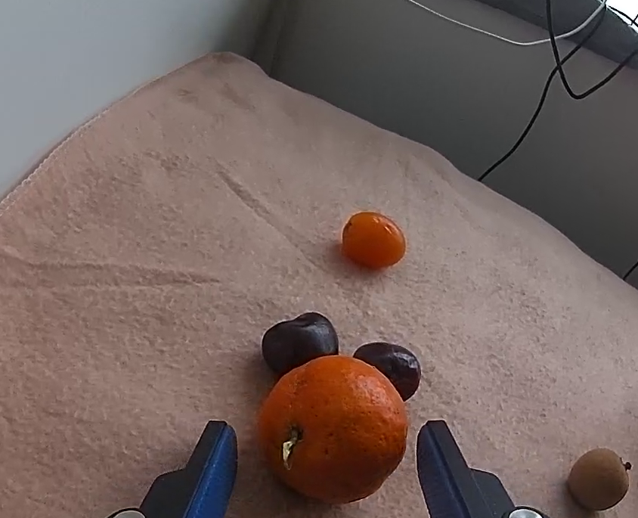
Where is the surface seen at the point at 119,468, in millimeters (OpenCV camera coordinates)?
(-53, 54, 105)

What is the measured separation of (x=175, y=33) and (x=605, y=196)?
1.481 ft

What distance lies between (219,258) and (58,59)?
0.10 meters

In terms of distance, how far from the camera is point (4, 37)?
102mm

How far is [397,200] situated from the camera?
10.33 inches

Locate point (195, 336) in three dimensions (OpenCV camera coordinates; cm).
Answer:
(-4.0, 2.4, 14.6)

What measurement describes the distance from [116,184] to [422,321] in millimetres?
142

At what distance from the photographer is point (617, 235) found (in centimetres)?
46.6

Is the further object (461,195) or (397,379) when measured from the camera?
(461,195)

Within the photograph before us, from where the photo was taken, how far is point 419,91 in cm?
43.3

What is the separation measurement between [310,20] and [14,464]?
43.9cm

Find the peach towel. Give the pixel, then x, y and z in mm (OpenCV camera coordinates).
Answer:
[35,339], at (-85, 22, 119)

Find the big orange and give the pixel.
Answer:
(333, 428)

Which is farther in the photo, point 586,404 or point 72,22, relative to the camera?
point 586,404

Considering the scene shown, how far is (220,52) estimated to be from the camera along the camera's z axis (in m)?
0.31

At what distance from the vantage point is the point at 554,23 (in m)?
0.36

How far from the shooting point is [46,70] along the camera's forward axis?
0.442ft

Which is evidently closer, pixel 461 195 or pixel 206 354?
pixel 206 354

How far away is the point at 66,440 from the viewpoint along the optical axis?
0.341 ft

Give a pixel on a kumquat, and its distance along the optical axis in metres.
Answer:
(373, 239), 0.201 metres
